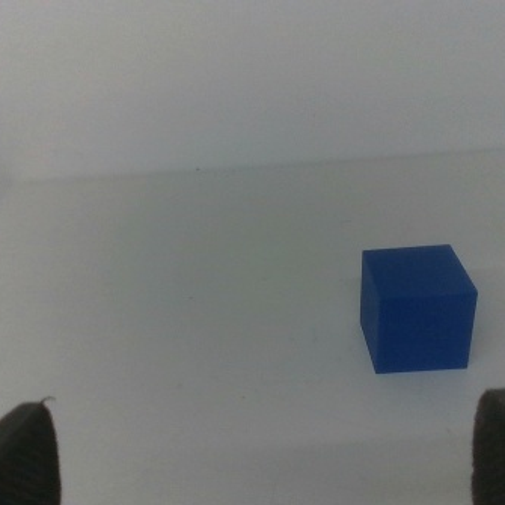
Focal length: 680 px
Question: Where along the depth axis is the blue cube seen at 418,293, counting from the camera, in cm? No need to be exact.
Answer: 35

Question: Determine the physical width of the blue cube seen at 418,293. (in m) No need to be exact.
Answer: 0.06

